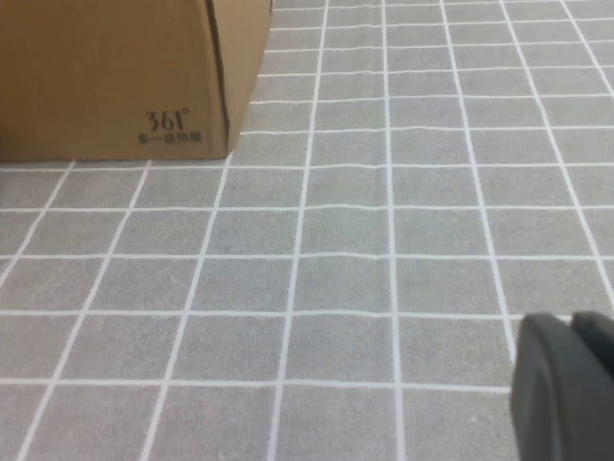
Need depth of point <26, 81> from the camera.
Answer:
37.8 cm
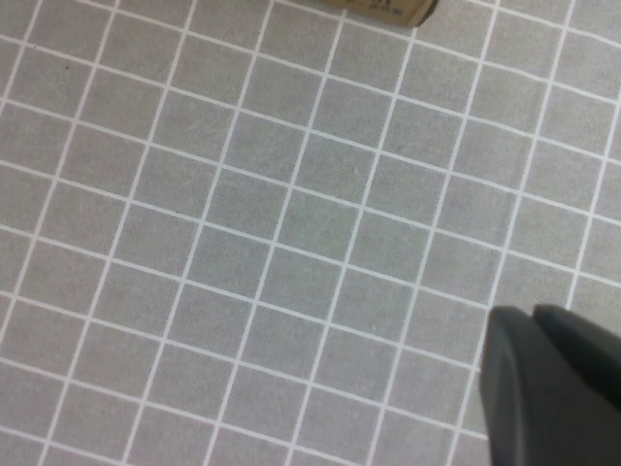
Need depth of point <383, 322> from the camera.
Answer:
37.4 cm
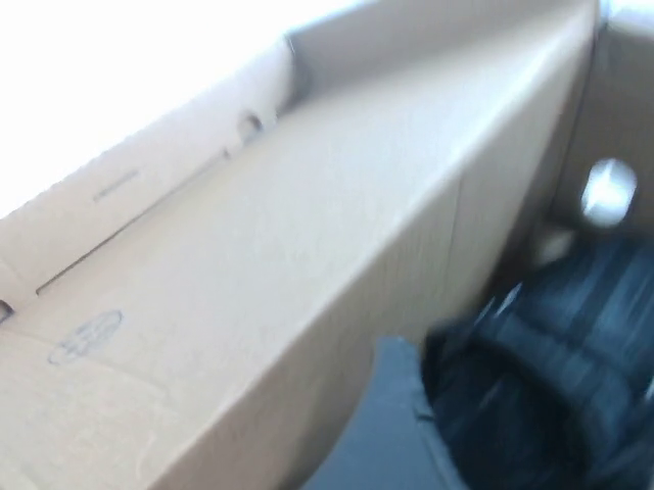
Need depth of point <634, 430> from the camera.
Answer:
20.8 cm
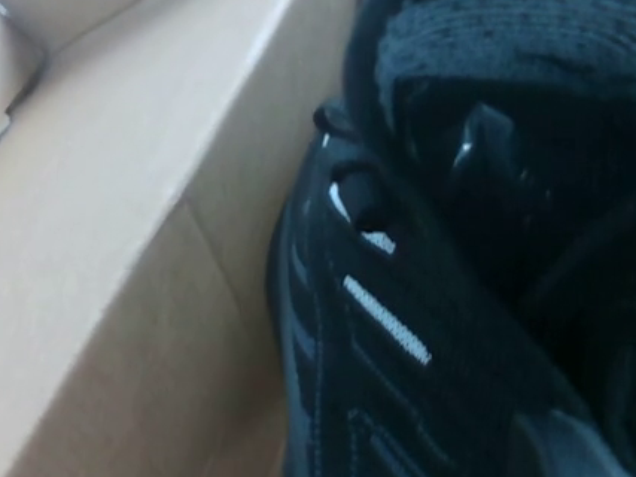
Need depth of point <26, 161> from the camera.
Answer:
32.1 cm
